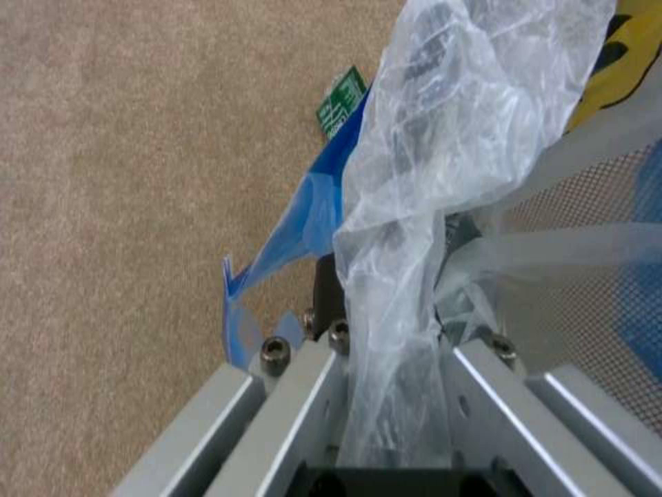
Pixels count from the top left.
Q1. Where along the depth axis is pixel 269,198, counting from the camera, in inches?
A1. 15.5in.

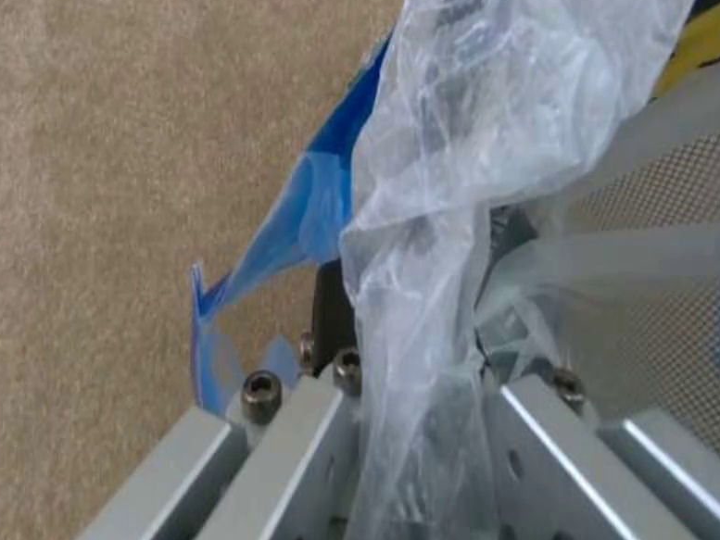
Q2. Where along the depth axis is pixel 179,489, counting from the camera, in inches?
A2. 2.7in.

